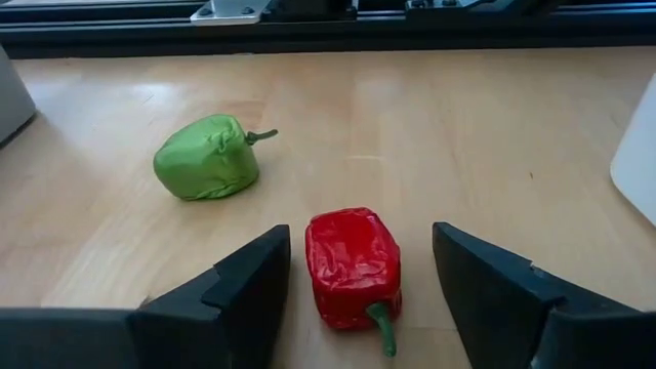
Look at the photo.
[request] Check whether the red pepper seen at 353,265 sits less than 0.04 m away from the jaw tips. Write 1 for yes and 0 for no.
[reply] 1
